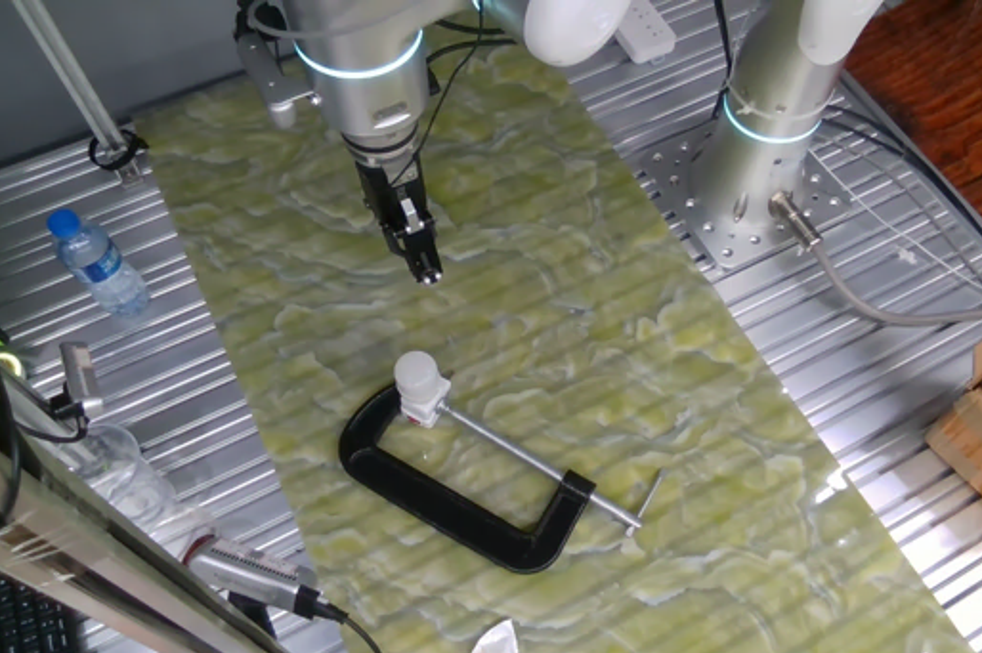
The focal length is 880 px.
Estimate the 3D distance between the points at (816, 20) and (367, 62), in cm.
48.3
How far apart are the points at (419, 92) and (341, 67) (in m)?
0.080
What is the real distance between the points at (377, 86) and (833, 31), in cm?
50.3
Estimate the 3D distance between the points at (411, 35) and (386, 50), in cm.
2.6
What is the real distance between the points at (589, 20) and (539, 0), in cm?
4.1
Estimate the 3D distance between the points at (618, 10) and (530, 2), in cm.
7.3
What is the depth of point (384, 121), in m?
0.727
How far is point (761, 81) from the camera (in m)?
1.014
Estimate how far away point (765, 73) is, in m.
1.003
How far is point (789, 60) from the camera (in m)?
0.971
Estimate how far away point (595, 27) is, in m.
0.642
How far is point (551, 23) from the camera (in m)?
0.615
